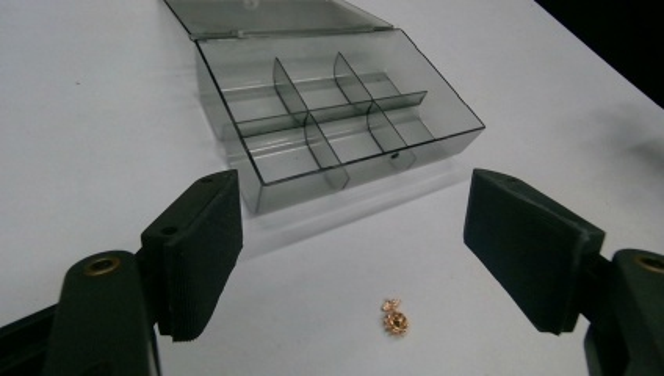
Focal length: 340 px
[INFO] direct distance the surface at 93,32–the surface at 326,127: 7.7 inches
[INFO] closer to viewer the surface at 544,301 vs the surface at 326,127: The surface at 544,301
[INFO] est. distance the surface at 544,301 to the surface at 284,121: 7.7 inches
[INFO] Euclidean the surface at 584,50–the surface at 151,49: 24.3 inches
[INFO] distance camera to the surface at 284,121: 9.4 inches
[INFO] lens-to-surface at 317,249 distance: 8.4 inches
